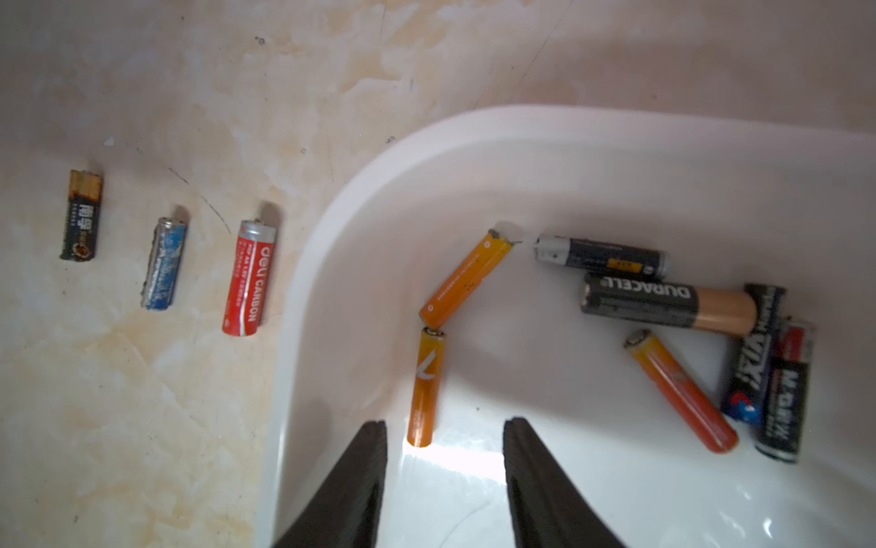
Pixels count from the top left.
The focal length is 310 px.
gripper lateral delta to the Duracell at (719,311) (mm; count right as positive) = 88
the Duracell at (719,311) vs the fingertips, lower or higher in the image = higher
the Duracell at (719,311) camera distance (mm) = 97
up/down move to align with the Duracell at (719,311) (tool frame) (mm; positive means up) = 34
